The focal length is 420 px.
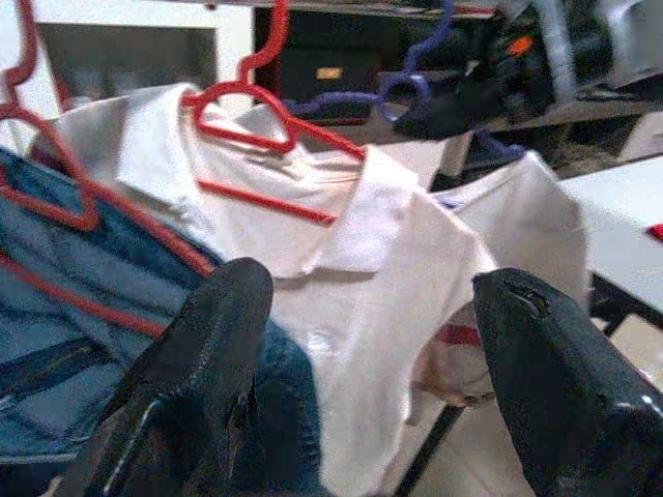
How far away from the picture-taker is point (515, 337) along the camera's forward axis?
0.080 meters

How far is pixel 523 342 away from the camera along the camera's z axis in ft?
0.252

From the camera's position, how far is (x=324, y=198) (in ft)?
1.009

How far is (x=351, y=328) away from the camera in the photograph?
34.8cm

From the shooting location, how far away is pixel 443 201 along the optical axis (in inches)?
15.70

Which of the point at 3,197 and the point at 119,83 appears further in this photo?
the point at 119,83

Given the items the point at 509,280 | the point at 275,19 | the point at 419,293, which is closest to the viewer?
the point at 509,280

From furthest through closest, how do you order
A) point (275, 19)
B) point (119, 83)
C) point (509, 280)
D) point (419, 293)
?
1. point (119, 83)
2. point (419, 293)
3. point (275, 19)
4. point (509, 280)

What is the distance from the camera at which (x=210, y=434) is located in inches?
2.55

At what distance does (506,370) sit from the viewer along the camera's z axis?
84mm

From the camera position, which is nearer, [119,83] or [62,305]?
[62,305]

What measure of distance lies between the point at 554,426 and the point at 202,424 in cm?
5.5

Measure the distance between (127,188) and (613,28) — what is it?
1.107 feet

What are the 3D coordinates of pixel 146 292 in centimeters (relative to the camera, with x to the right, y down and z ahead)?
(-11.6, 2.7, 25.6)

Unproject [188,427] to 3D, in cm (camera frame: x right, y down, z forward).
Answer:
(-2.2, 2.6, 6.1)

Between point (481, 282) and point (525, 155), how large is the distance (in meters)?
0.312

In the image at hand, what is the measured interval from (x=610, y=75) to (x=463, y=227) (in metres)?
0.130

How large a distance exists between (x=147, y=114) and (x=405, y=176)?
7.13 inches

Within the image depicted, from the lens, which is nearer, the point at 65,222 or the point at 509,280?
the point at 509,280

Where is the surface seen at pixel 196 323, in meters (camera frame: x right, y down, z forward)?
(-0.024, 0.013, 0.071)

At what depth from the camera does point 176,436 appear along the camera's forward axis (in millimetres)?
61

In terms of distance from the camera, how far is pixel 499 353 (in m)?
0.088

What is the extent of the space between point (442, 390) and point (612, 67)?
0.266 m
